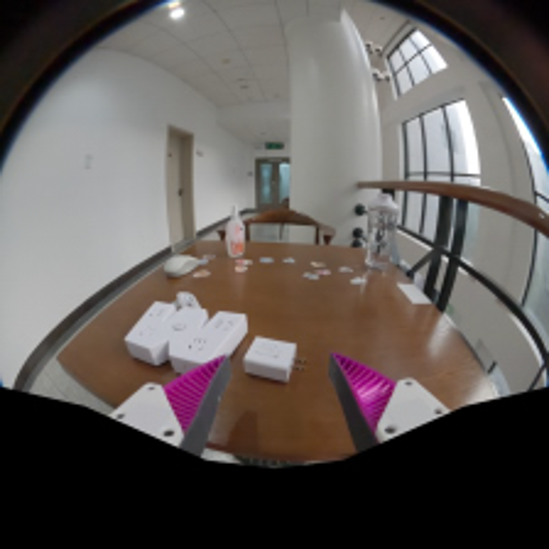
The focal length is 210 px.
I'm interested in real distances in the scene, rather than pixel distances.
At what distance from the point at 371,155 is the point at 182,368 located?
1.845 m

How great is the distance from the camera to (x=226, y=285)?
0.459 meters

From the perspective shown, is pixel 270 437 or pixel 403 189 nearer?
pixel 270 437

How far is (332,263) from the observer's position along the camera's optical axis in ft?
1.935

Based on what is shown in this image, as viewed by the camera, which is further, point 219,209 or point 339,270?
point 219,209

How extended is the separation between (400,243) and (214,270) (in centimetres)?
454.1

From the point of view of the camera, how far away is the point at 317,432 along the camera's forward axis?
160 millimetres

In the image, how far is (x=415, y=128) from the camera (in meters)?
3.944

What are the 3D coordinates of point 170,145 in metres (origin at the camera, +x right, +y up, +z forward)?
(-1.793, 2.194, 2.857)

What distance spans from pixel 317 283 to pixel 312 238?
137.9cm

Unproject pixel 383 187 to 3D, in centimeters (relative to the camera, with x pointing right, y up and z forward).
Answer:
(58.1, 46.3, 97.6)

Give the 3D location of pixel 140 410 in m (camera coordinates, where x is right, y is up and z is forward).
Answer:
(-0.060, -0.062, 0.066)

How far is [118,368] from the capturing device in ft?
0.682

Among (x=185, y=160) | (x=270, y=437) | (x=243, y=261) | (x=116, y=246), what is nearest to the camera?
(x=270, y=437)

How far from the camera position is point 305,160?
1582mm

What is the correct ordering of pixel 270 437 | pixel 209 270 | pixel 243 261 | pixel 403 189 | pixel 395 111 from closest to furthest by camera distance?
pixel 270 437 < pixel 209 270 < pixel 243 261 < pixel 403 189 < pixel 395 111

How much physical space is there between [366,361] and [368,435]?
0.210 m

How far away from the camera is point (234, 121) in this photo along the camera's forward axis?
165.67 inches

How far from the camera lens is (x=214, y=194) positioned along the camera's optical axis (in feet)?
15.062

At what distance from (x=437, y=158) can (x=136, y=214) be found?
245.20 inches

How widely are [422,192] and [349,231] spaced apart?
0.971 metres

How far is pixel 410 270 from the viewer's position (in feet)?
2.345

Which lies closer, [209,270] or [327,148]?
[209,270]
